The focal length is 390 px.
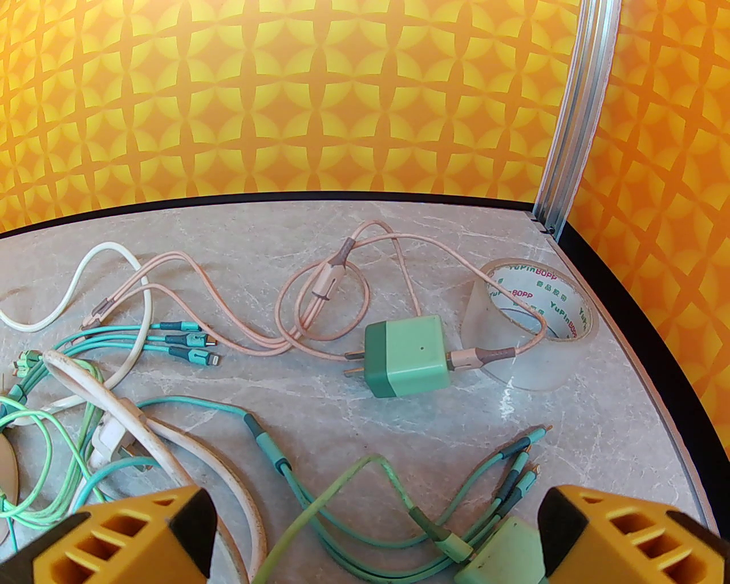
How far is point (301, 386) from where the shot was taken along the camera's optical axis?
0.225 metres

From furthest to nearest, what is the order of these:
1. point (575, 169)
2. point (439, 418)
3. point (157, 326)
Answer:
point (575, 169) → point (157, 326) → point (439, 418)

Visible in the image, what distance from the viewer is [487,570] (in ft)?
0.420

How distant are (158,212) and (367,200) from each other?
24.4 centimetres

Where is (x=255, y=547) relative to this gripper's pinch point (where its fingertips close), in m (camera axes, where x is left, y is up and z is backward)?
(0.054, -0.062, -0.058)

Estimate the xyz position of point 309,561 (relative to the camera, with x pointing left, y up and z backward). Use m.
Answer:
(0.026, -0.117, -0.148)

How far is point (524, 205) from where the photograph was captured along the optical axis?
47.7 cm

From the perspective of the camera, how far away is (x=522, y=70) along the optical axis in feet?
1.148

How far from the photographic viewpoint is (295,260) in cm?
31.8

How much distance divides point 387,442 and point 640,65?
45.0 cm

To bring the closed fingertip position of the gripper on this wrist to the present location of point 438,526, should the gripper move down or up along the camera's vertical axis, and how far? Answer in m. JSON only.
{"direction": "down", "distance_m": 0.049}

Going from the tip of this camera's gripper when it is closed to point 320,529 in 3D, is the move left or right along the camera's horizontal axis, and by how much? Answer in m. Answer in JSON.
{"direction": "left", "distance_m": 0.023}

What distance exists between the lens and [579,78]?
335 mm

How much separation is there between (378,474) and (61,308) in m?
0.287

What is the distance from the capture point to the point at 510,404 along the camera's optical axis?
22.4 cm

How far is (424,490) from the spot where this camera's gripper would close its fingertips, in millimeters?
105

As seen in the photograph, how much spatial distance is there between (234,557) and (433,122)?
0.435m

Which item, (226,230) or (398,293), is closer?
(398,293)

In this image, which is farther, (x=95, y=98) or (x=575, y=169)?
(x=575, y=169)

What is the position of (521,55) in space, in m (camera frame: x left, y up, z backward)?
(-0.182, 0.297, -0.336)

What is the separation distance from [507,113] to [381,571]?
46.1 cm

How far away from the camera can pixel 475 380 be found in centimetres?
23.7

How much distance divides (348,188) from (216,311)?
24.3cm

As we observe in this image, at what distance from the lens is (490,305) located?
225mm

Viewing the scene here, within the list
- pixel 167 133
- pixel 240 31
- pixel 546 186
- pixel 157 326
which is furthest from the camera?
pixel 546 186

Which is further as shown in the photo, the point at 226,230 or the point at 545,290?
the point at 226,230

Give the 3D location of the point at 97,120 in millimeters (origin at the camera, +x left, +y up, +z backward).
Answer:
(324, 231, -323)
